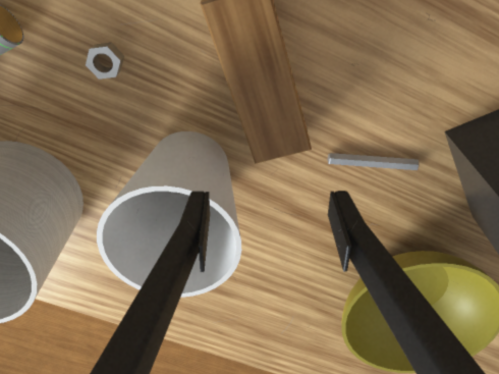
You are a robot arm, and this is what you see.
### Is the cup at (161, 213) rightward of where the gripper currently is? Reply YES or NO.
NO

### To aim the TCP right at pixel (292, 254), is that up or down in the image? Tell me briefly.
Down, in the camera frame.

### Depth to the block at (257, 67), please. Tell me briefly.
Roughly 24.8 cm from the viewpoint.

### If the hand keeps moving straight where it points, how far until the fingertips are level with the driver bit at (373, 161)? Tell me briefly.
Still 13.2 cm.

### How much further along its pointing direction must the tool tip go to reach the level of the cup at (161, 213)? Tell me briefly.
About 11.6 cm, forward only.

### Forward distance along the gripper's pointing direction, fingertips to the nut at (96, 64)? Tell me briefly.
About 13.8 cm, forward only.

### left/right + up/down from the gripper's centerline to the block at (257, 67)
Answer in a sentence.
Jog 0.1 cm to the left and 1.3 cm up.

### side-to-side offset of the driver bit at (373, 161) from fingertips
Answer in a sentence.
That's 8.1 cm to the right.

